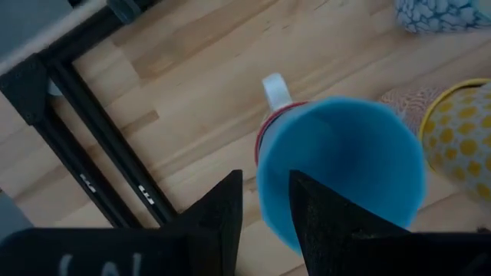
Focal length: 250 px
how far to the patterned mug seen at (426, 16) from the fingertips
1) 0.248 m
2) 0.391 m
1) 0.248 m
